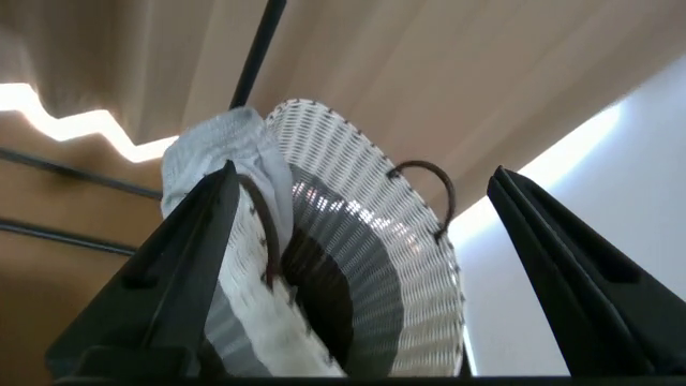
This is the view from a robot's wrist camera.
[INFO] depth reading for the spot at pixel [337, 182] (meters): 0.733
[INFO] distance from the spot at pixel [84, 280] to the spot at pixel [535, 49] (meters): 1.035
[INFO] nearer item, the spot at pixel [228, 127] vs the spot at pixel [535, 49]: spot at pixel [228, 127]
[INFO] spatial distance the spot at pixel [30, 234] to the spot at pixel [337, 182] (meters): 0.614
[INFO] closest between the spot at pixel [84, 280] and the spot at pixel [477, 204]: spot at pixel [84, 280]
